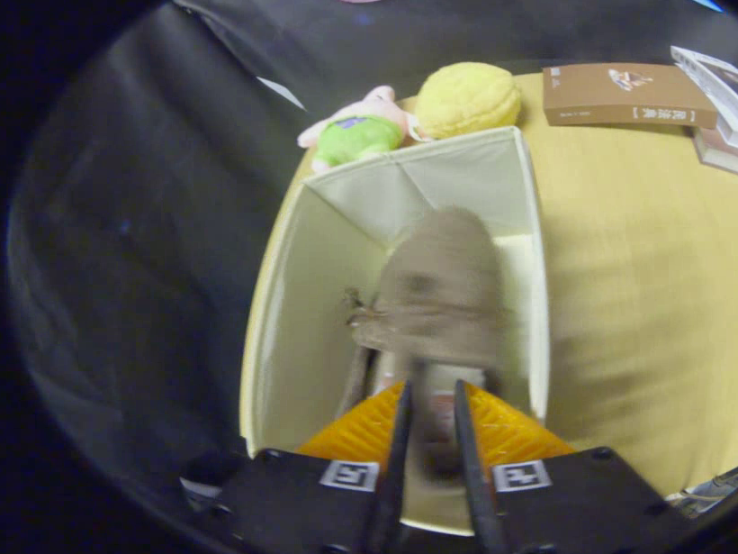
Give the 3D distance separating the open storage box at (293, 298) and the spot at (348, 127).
0.325 m
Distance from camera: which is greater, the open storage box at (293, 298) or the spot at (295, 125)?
The spot at (295, 125)
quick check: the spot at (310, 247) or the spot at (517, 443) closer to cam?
The spot at (517, 443)
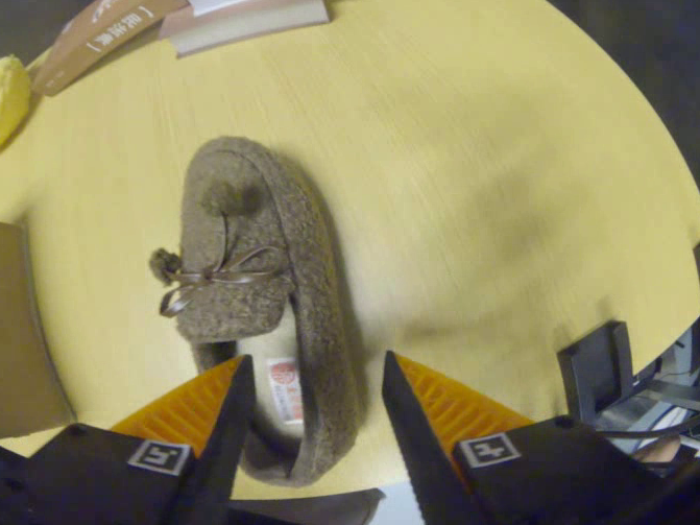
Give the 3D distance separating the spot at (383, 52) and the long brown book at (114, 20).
0.310 m
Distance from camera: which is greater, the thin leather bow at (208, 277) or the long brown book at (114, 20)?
The long brown book
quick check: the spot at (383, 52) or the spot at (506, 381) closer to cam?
The spot at (506, 381)
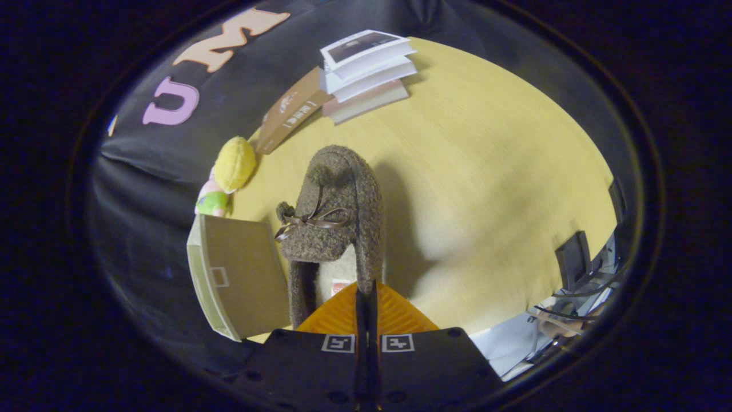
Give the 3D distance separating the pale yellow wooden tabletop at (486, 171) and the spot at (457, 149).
0.057 m
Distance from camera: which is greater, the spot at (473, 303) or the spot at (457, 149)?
The spot at (457, 149)
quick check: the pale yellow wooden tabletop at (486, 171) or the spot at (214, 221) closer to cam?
The pale yellow wooden tabletop at (486, 171)
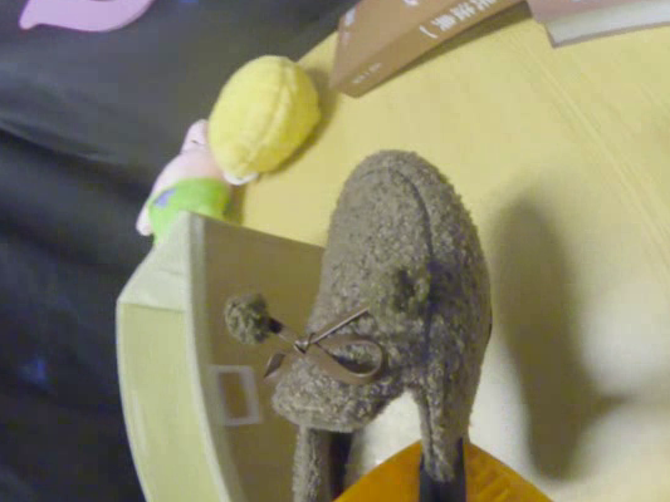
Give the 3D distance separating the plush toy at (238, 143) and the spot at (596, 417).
0.487 m
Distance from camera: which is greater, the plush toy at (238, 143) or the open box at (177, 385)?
The plush toy
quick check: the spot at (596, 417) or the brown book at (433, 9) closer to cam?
The spot at (596, 417)
